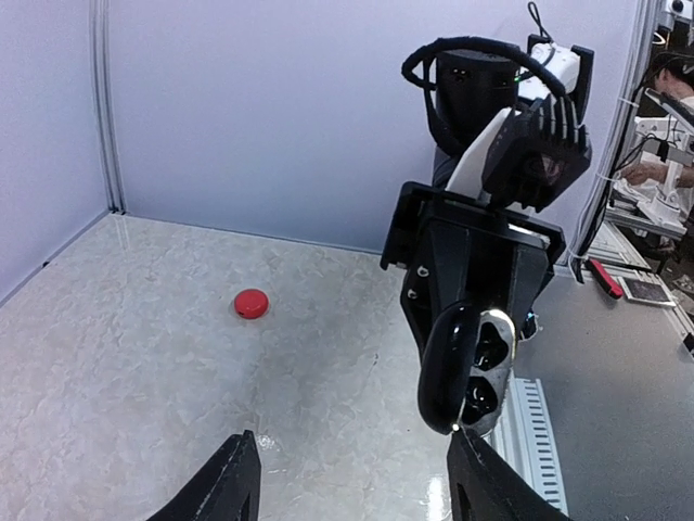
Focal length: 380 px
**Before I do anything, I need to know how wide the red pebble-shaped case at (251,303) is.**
2.0in

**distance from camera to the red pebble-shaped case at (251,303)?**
20.4in

